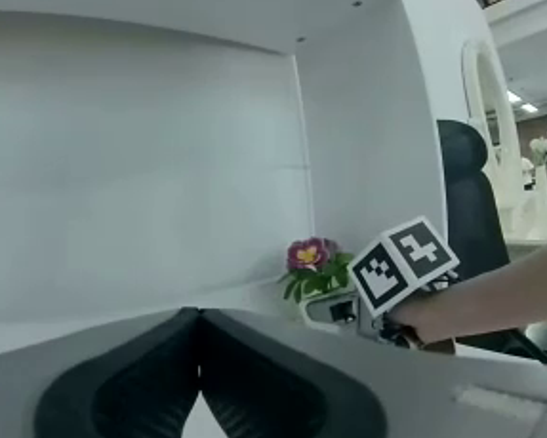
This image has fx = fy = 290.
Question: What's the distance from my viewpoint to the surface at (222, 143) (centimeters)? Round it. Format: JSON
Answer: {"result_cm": 48}

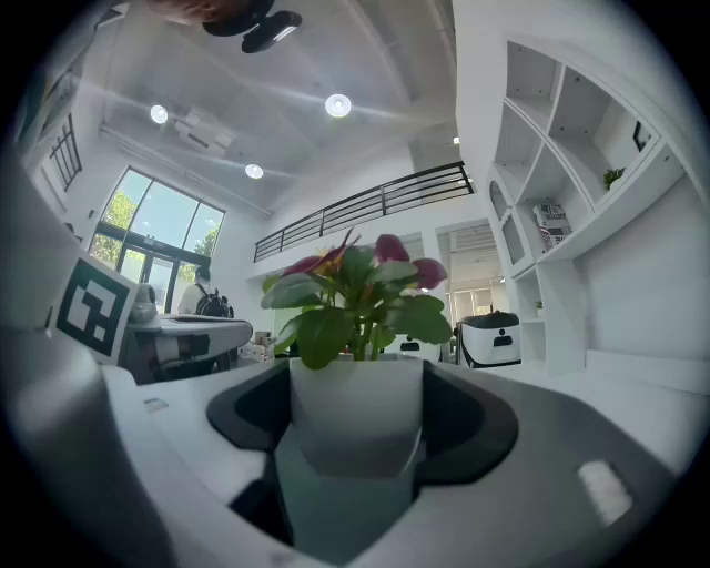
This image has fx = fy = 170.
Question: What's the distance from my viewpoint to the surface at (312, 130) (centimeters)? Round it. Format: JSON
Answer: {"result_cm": 304}

